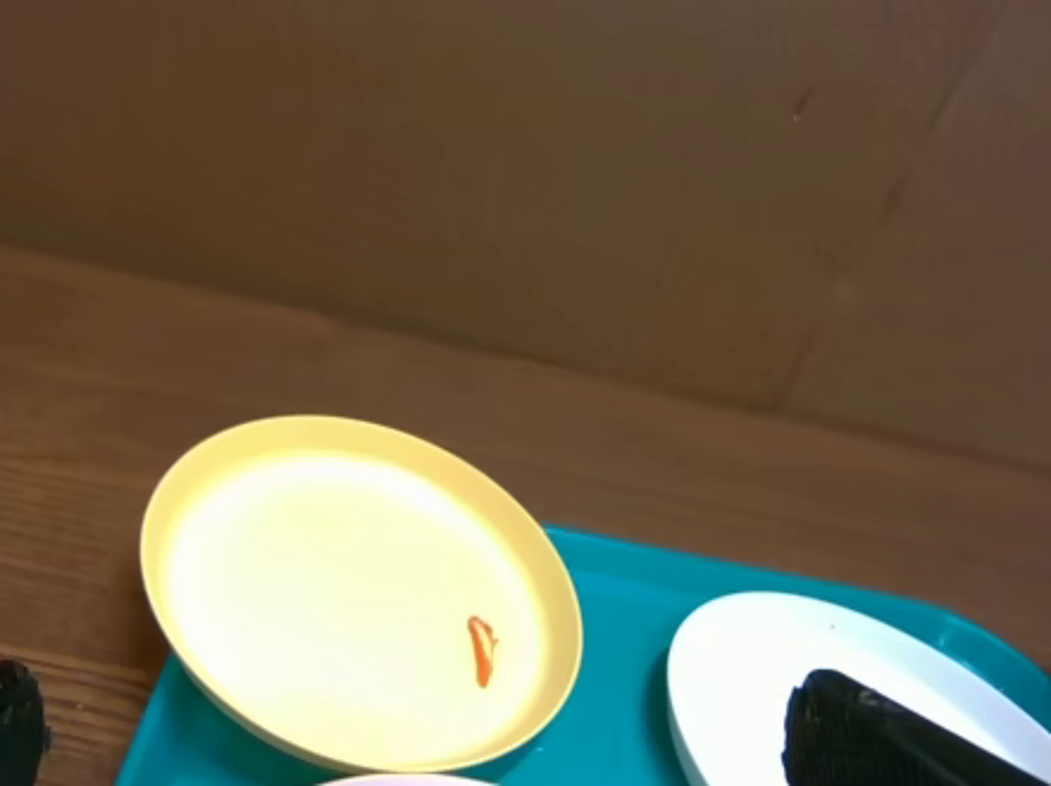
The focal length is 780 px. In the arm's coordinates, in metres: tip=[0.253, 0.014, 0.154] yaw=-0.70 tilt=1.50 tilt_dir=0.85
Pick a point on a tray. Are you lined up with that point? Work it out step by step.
Tray: at (203, 772)
Spot straight below the gripper: below the picture
Gap right in the picture ≈ -0.033 m
Gap up in the picture ≈ 0.100 m
Picture right, in the arm's axes = (cos(yaw), sin(yaw)) = (cos(-0.70), sin(-0.70)) = (0.765, -0.644)
Picture up, in the arm's axes = (-sin(yaw), cos(yaw)) = (0.644, 0.765)
Move = gap right × picture right + gap up × picture up = -0.033 × (0.765, -0.644) + 0.100 × (0.644, 0.765) = (0.039, 0.098) m
Target = tip + move = (0.253, 0.014) + (0.039, 0.098) = (0.292, 0.112) m
Distance to move = √(0.039² + 0.098²) = 0.105 m
Lined up (within 0.02 m)? 0.105 ≥ 0.02, so no
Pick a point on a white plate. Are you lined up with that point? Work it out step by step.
White plate: at (759, 639)
Spot straight below the gripper: below the picture
Gap right in the picture ≈ 0.202 m
Gap up in the picture ≈ 0.199 m
Picture right, in the arm's axes = (cos(yaw), sin(yaw)) = (cos(-0.70), sin(-0.70)) = (0.765, -0.644)
Picture up, in the arm's axes = (-sin(yaw), cos(yaw)) = (0.644, 0.765)
Move = gap right × picture right + gap up × picture up = 0.202 × (0.765, -0.644) + 0.199 × (0.644, 0.765) = (0.283, 0.022) m
Target = tip + move = (0.253, 0.014) + (0.283, 0.022) = (0.536, 0.036) m
Distance to move = √(0.283² + 0.022²) = 0.284 m
Lined up (within 0.02 m)? 0.284 ≥ 0.02, so no
